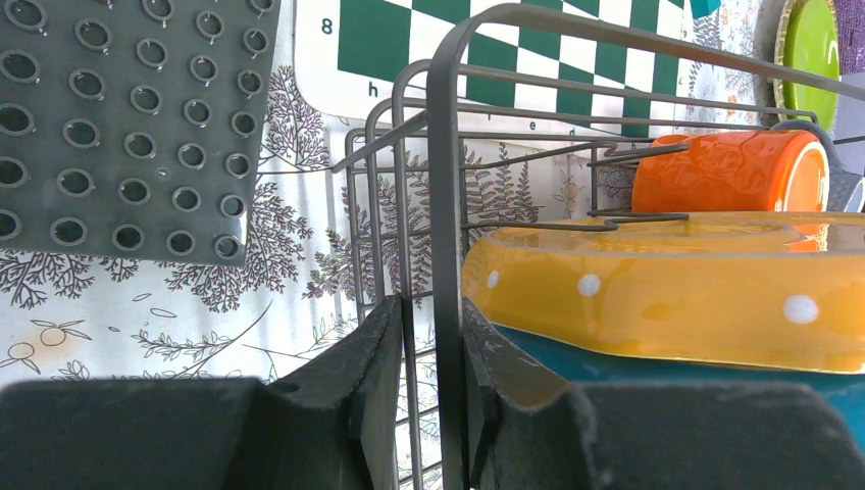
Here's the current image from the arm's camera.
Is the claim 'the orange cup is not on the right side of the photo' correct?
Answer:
no
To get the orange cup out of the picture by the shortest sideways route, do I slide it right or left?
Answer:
right
